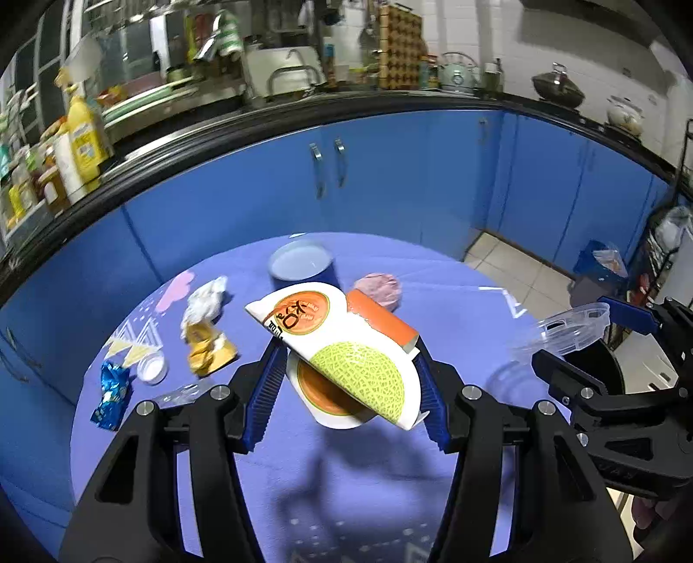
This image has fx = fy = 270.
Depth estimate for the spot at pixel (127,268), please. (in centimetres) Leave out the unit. 32.3
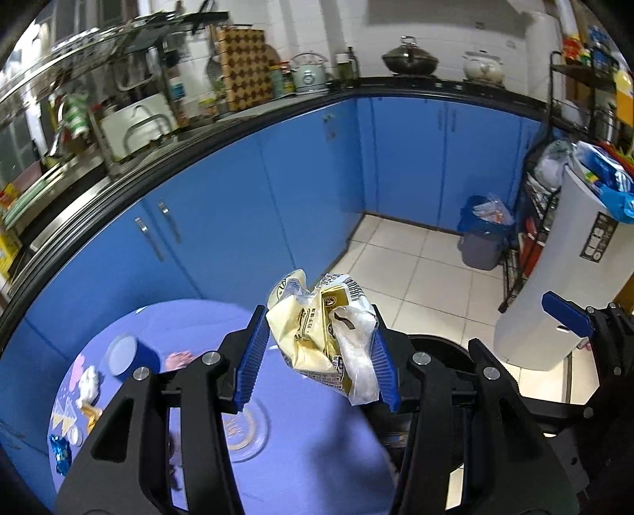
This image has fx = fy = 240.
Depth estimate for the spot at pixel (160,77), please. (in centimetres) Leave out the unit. 65.4
